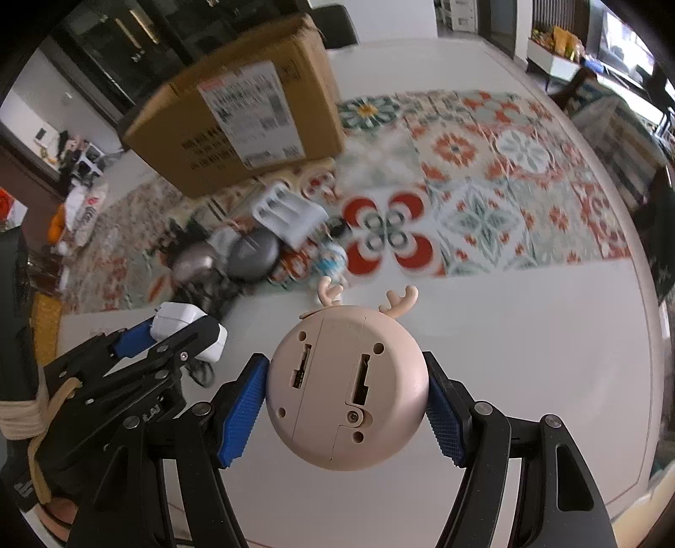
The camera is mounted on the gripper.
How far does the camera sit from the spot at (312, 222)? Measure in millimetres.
~235 mm
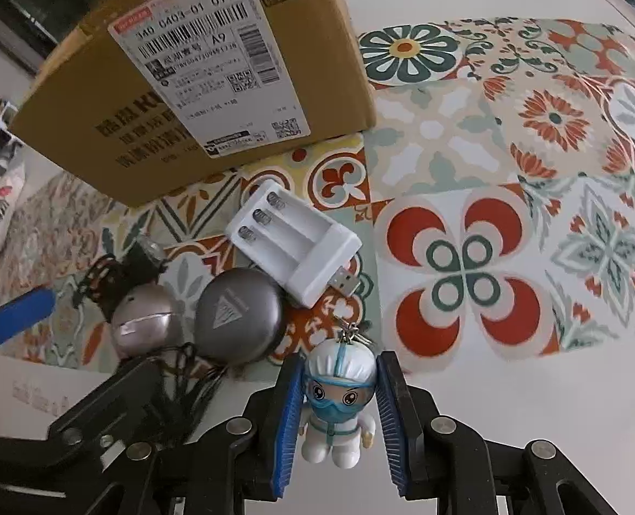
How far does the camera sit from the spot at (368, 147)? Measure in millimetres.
~212 mm
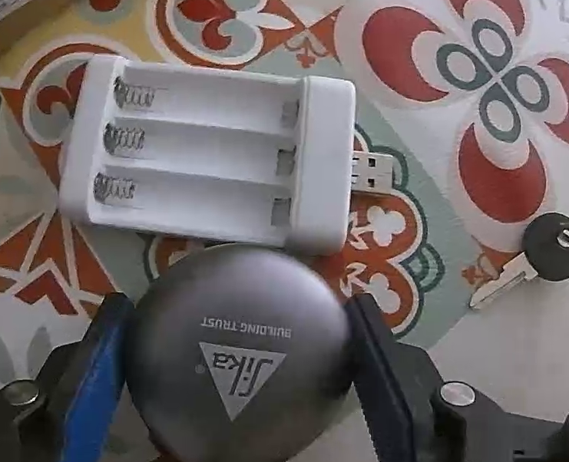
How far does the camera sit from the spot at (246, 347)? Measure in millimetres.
~100 mm
